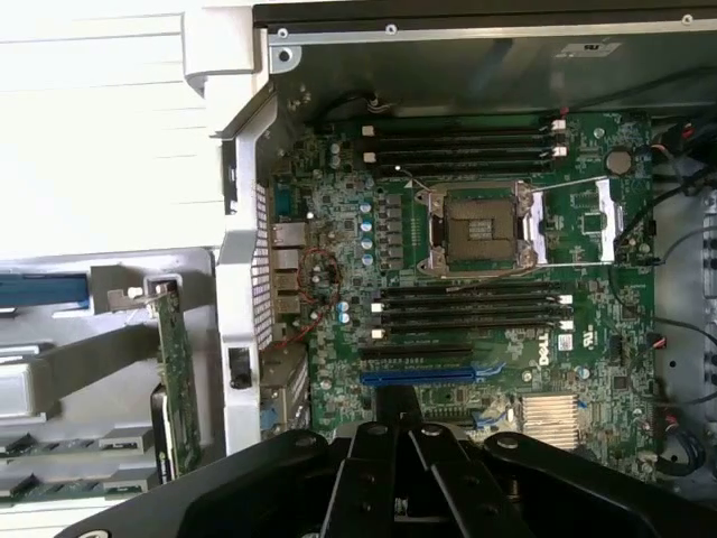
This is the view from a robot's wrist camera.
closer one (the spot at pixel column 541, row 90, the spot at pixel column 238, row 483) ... the spot at pixel column 238, row 483
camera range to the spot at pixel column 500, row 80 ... 29.0 centimetres
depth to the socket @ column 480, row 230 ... 35.5 centimetres
